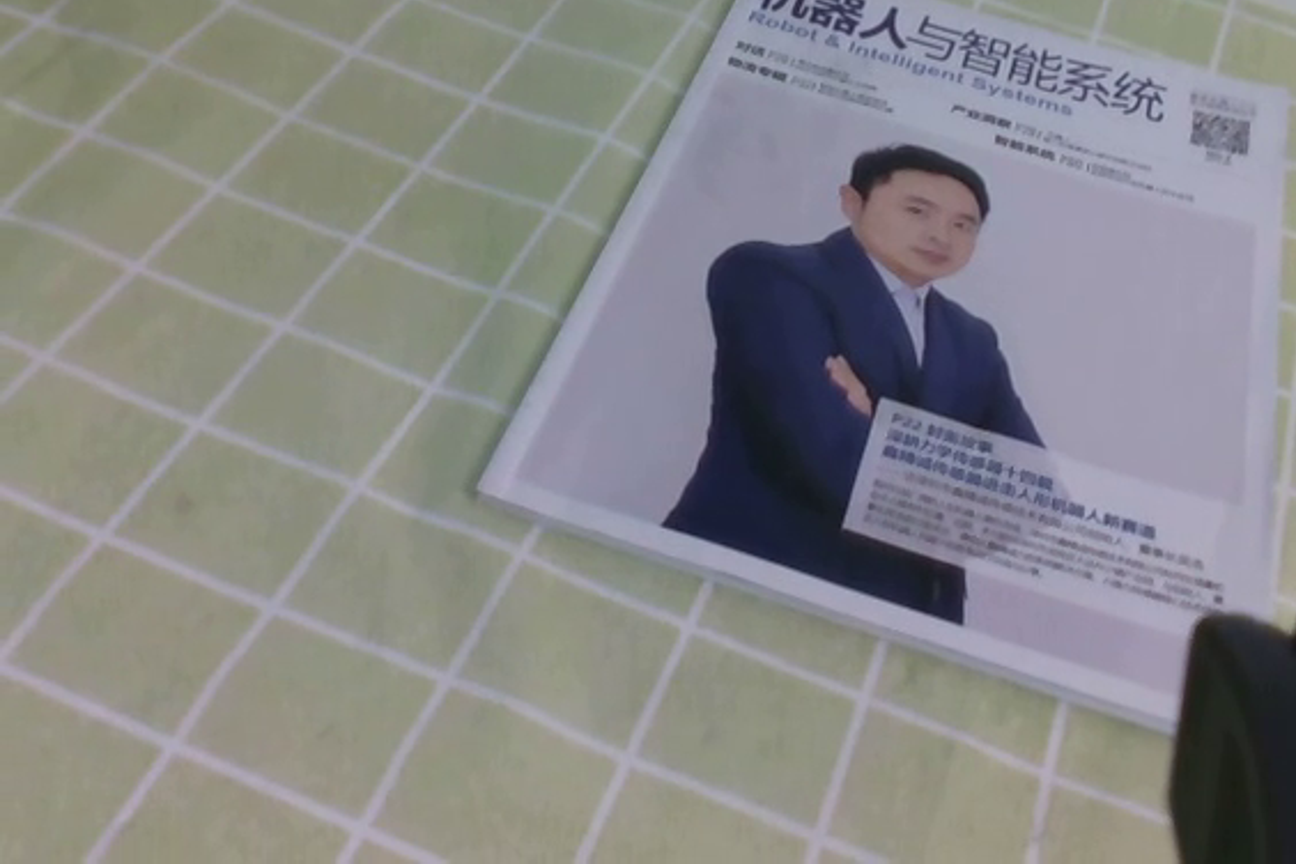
### Compute the depth of the page @ (911, 359) in camera coordinates. Measure in m. Return JSON.
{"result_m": 0.42}

### Measure the width of the page @ (911, 359) from the image. Measure in m. Return JSON.
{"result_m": 0.21}

